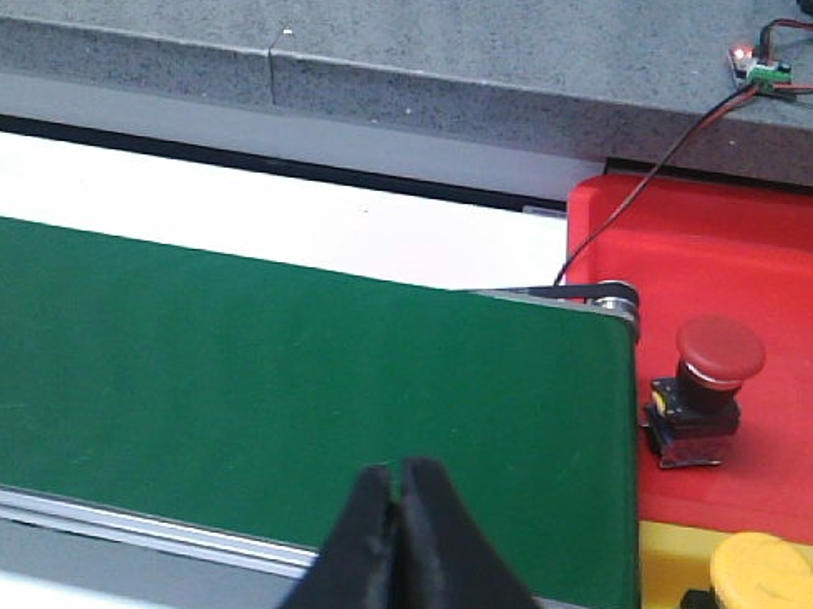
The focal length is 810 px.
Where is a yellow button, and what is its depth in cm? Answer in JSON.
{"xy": [767, 588], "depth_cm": 28.4}
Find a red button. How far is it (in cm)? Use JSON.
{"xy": [719, 347], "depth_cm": 36.8}
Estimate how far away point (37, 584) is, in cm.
35.8
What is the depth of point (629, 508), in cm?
31.7
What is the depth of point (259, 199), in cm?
56.1
